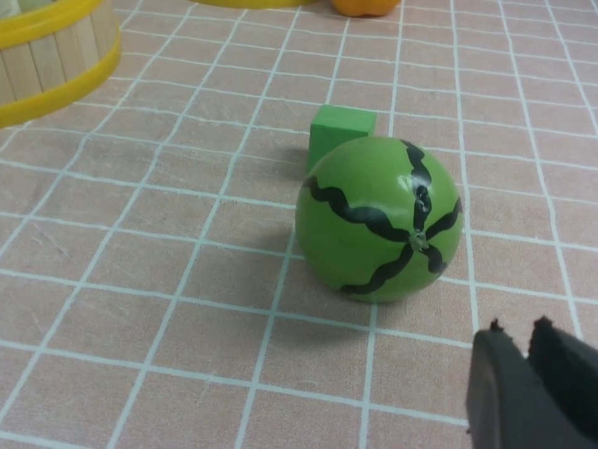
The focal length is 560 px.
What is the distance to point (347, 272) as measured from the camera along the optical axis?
249mm

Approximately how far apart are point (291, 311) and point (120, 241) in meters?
0.106

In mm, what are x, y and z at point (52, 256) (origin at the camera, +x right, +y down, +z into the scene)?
(-131, 17, 300)

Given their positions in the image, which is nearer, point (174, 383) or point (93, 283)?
point (174, 383)

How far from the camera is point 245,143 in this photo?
0.386m

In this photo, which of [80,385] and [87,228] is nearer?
[80,385]

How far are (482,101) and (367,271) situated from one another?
10.03 inches

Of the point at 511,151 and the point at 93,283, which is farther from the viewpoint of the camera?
the point at 511,151

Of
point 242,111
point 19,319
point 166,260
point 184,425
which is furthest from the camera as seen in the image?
point 242,111

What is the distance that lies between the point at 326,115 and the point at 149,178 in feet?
0.382

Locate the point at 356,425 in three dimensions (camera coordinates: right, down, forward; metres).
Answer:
(0.024, 0.084, 0.234)

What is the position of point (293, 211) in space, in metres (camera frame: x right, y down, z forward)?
(-0.004, -0.008, 0.335)

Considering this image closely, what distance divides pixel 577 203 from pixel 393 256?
0.177m

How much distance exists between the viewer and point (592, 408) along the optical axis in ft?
0.275

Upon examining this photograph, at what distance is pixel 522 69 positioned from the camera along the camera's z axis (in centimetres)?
48.3

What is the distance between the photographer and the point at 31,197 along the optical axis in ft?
1.101

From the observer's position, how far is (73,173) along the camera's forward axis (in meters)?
0.353

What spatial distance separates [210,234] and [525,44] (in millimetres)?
367

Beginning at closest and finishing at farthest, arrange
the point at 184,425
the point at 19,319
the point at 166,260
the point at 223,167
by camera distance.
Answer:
the point at 184,425
the point at 19,319
the point at 166,260
the point at 223,167

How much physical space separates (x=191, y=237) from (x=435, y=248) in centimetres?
14.0

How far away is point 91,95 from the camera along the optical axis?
0.424 m

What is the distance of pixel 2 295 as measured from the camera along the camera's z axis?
280mm

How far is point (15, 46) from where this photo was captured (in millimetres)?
367
